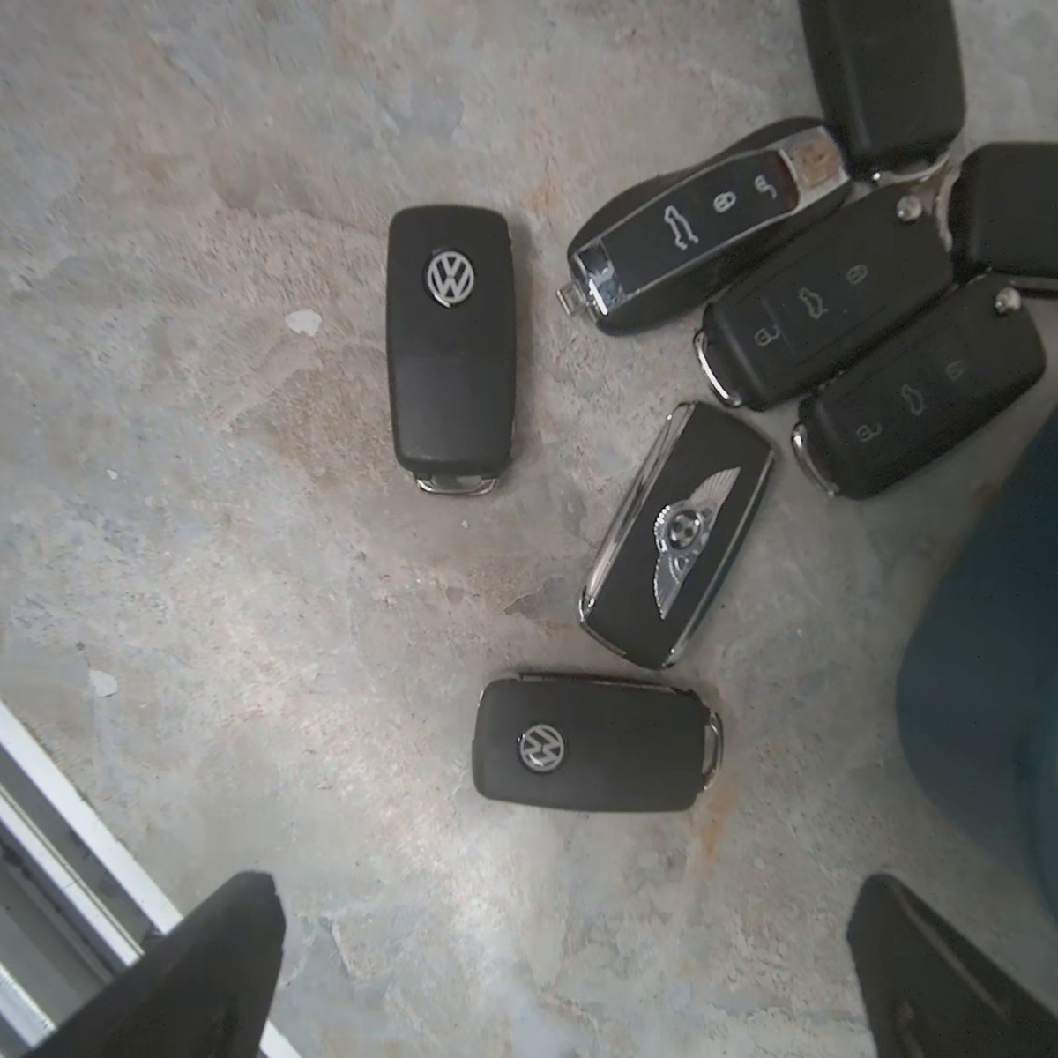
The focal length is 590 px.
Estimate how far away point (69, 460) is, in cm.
17.0
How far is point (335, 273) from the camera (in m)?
0.172
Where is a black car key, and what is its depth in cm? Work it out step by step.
Location: (692, 226)
Edge pixels: (560, 297), (843, 159)
Size in pixels = √((843 − 560)² + (297 − 159)²) = 315 px
Real size ≈ 8.5 cm
Depth = focal length × real size / size in pixels = 590 × 8.5 / 315 = 15.9 cm
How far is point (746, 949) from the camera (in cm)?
18.3
